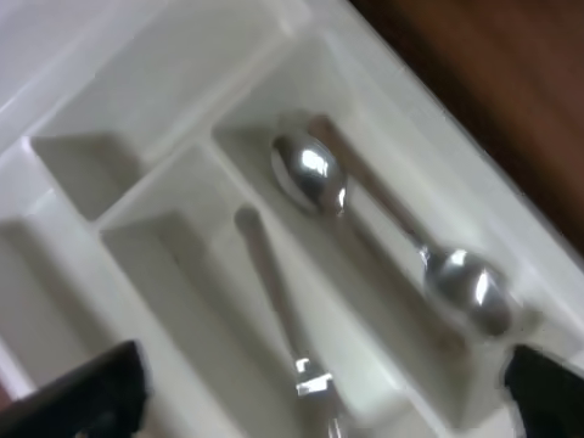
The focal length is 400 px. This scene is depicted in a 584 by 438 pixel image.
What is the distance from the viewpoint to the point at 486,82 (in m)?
0.262

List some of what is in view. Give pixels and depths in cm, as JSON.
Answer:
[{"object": "fork", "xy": [286, 318], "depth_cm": 29.1}]

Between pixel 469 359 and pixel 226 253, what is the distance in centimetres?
18.8

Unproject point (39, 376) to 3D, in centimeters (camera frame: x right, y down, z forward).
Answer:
(-17.6, 11.0, 29.0)

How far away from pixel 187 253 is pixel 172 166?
74 mm

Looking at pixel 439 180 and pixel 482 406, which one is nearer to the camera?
pixel 482 406

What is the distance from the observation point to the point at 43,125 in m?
0.287

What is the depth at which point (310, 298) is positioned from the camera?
0.287m

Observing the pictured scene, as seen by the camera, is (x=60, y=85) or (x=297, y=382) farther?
(x=60, y=85)

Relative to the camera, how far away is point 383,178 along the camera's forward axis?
27.7 centimetres

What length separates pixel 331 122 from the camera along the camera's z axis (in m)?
0.285

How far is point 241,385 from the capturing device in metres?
0.272

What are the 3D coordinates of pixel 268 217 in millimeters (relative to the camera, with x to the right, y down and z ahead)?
(-14, -1, 248)

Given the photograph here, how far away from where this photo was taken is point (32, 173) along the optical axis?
11.92 inches

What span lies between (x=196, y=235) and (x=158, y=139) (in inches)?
3.24

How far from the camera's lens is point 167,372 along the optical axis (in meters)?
0.306

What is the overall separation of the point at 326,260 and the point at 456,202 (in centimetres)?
9.6

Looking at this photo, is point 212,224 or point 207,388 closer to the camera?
point 207,388
